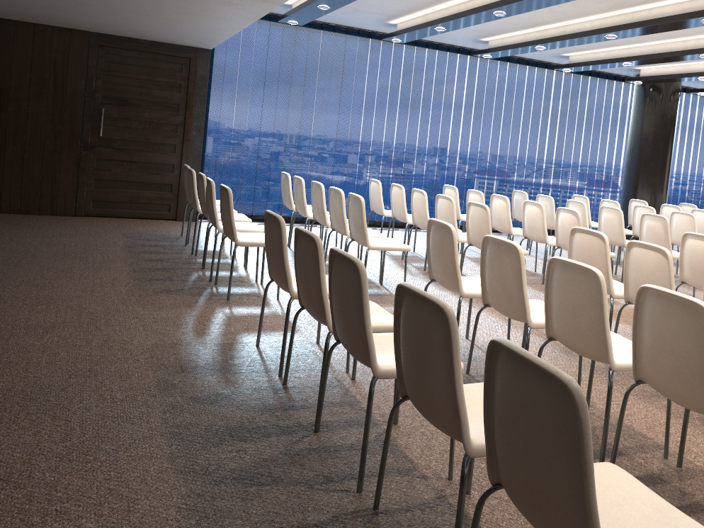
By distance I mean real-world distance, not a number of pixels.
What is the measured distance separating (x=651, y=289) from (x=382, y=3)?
6.02 m

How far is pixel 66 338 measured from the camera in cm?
388

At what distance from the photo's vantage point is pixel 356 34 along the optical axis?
9388mm

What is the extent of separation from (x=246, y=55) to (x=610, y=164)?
7286 millimetres

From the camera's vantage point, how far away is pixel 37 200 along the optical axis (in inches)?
318

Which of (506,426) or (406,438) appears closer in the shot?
(506,426)

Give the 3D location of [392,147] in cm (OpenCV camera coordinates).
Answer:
(67, -192, 1006)

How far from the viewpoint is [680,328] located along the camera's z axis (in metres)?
2.44

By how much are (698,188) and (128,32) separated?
450 inches

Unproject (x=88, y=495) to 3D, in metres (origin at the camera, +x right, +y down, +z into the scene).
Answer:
(-0.94, 0.82, 2.38)

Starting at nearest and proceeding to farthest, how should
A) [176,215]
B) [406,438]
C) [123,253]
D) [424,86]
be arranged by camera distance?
[406,438], [123,253], [176,215], [424,86]

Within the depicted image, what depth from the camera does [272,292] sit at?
5.45m

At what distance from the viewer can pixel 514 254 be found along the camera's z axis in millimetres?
3472

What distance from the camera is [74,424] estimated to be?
2870 millimetres

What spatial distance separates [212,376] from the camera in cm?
354

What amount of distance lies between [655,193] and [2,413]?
11086 mm

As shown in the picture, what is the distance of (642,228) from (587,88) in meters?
5.15

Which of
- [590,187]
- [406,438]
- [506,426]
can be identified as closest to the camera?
[506,426]

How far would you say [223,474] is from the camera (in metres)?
2.60

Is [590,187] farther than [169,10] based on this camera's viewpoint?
Yes

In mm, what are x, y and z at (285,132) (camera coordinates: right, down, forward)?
(-1027, -2009, 9333)

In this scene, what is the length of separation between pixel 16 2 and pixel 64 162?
2351 millimetres

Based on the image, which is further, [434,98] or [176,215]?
[434,98]
